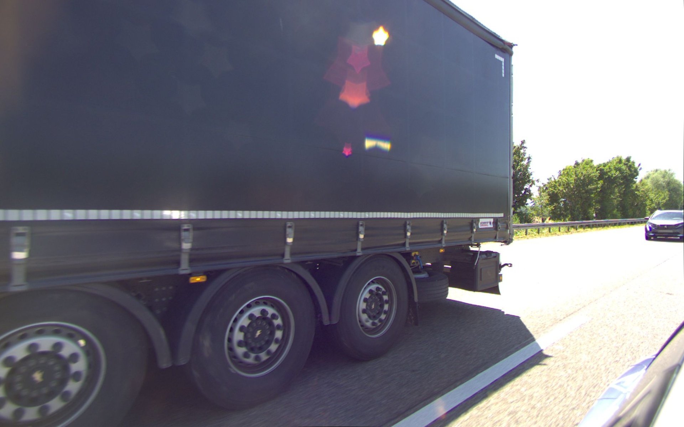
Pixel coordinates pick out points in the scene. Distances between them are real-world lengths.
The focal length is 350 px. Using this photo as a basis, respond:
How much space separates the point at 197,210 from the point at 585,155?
5664cm

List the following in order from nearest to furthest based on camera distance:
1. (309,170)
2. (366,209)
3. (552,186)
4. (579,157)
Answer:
(309,170)
(366,209)
(552,186)
(579,157)

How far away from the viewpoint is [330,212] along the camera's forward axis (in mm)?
2923

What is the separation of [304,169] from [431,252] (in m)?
2.72

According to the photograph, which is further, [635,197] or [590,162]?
[635,197]

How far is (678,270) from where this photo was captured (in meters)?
8.74

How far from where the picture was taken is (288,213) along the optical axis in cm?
265

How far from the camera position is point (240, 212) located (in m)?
2.42

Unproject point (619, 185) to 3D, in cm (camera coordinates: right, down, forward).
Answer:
(3733, -307, 4685)

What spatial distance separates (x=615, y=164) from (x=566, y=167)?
225 inches

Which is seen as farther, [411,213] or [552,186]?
[552,186]

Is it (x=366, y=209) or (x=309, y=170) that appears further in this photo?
(x=366, y=209)

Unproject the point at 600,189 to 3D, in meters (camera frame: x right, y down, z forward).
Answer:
(30.84, -2.21, 41.49)

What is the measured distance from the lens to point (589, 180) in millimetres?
40052

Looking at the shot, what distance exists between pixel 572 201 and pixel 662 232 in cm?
2332

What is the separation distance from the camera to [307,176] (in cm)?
289

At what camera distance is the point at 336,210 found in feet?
9.74

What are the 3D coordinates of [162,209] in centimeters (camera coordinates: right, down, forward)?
(-102, 0, 207)

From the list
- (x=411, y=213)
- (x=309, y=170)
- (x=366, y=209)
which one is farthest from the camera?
(x=411, y=213)

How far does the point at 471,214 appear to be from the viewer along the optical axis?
180 inches

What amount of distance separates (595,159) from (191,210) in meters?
52.5

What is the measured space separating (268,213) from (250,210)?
13cm

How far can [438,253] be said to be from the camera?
5090 millimetres
